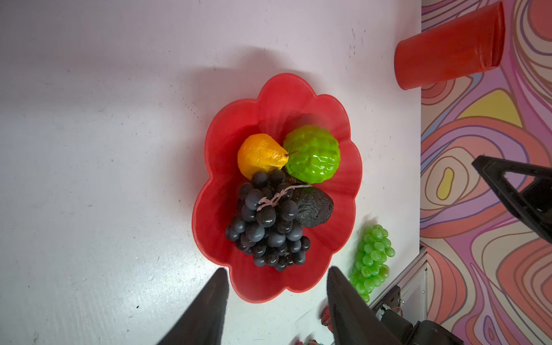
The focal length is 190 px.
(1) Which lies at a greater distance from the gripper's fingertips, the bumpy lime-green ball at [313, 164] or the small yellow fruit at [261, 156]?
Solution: The bumpy lime-green ball
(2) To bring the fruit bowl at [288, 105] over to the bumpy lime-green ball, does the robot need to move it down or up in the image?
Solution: Down
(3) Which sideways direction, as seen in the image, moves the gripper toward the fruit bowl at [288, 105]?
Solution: Right
